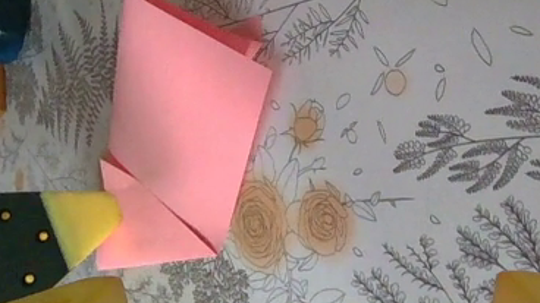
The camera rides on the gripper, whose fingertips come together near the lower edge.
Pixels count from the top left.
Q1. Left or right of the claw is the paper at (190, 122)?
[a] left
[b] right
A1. a

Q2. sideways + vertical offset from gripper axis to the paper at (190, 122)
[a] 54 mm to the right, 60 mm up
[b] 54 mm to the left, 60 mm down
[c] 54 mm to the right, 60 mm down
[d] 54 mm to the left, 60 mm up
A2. b

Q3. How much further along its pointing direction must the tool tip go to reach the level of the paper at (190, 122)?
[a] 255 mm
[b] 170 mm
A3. b

